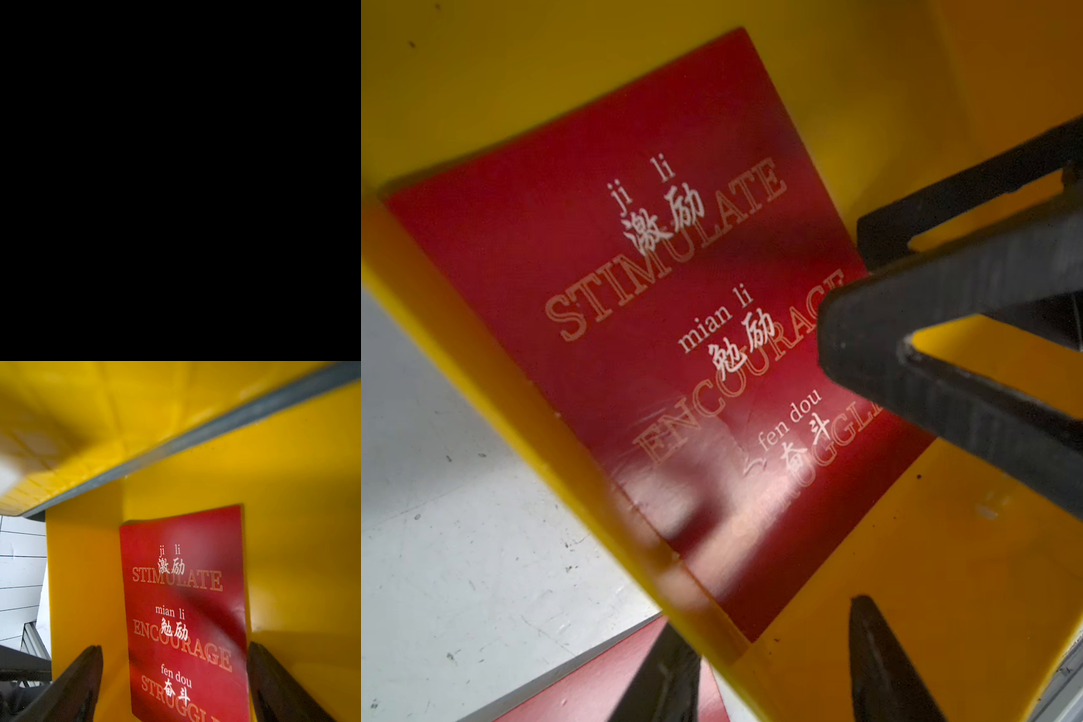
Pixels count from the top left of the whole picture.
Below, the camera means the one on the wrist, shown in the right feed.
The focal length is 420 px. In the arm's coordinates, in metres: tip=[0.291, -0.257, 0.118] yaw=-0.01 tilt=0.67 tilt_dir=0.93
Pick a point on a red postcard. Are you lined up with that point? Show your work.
Red postcard: at (666, 339)
Going straight down, the gripper lands at: (723, 567)
Error right in the picture: about -0.020 m
Error up in the picture: about 0.061 m
Picture right, in the arm's axes = (cos(yaw), sin(yaw)) = (cos(-0.01), sin(-0.01)) = (1.000, -0.010)
Picture up, in the arm's axes = (-sin(yaw), cos(yaw)) = (0.010, 1.000)
Move = error right * picture right + error up * picture up = -0.020 * (1.000, -0.010) + 0.061 * (0.010, 1.000) = (-0.019, 0.061) m
New position = tip + move = (0.291, -0.257) + (-0.019, 0.061) = (0.272, -0.196) m
Distance to move = sqrt((-0.019)^2 + 0.061^2) = 0.064 m
Lined up (within 0.02 m)? 0.064 >= 0.02, so no
